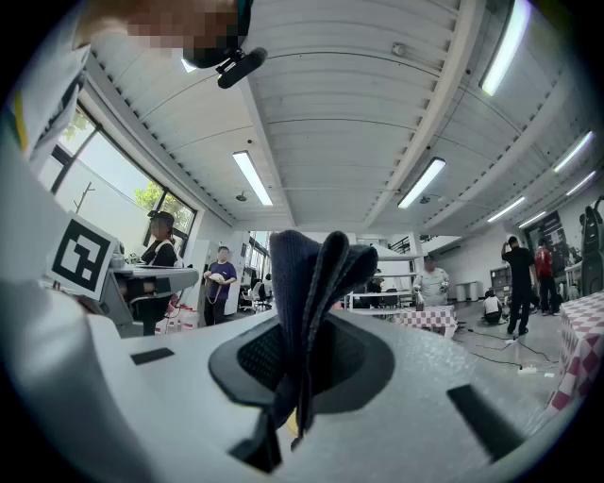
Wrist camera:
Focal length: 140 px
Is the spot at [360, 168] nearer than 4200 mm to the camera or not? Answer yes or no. Yes
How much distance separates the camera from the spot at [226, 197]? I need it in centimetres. 297.1 cm
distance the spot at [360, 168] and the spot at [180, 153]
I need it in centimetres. 294.6 cm
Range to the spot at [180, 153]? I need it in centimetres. 170.2 cm
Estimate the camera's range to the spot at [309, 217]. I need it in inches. 144.3 in
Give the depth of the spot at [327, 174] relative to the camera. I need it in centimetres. 222.2 cm
